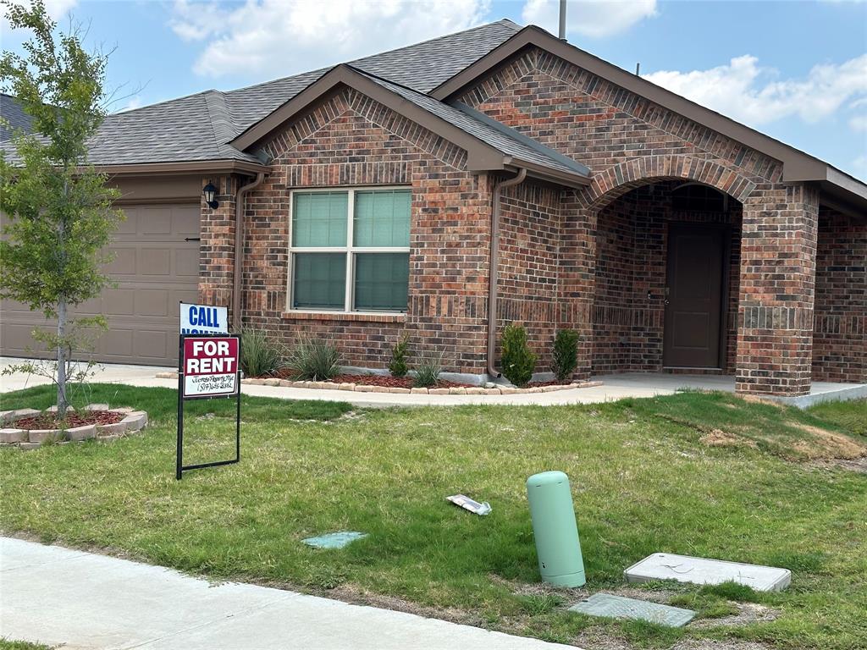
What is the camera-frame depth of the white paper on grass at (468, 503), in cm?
763.7
